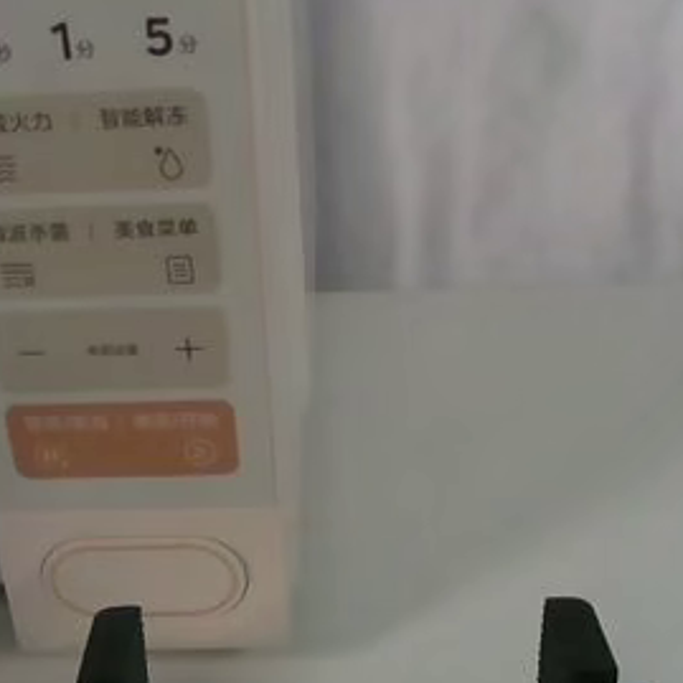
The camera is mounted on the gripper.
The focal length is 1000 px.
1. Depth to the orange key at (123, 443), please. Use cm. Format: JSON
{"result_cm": 25.7}
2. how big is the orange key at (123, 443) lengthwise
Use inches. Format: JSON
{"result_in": 2.3}
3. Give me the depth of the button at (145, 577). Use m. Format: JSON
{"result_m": 0.278}
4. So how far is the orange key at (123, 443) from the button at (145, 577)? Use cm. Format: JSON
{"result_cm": 4.6}
